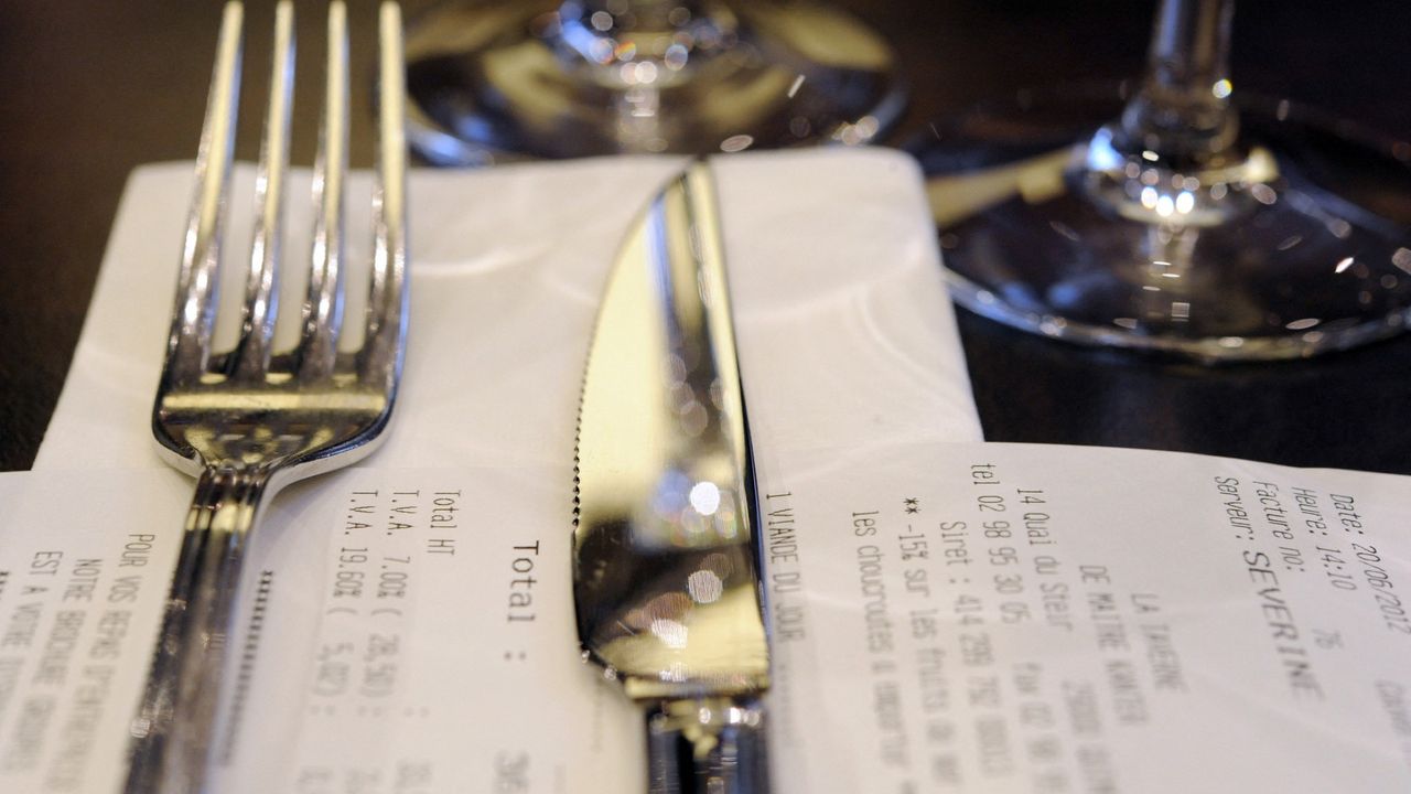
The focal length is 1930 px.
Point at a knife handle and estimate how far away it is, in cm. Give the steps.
Location: (707, 748)
Opposite edges: (648, 747), (765, 748)
Apparent span = √((765 - 648)² + (748 - 747)²) = 117 px
Real span ≈ 1.1 cm
Distance = focal length · real span / apparent span = 1930 · 1.1 / 117 = 18.1 cm
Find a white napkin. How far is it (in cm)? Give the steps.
Location: (544, 298)
Opposite edges: (85, 326), (946, 298)
Apparent span = √((946 - 85)² + (326 - 298)²) = 861 px
Real span ≈ 10.7 cm
Distance = focal length · real span / apparent span = 1930 · 10.7 / 861 = 24.0 cm
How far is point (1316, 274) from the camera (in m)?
0.253
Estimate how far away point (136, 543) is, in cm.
20.4
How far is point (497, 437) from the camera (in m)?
0.219
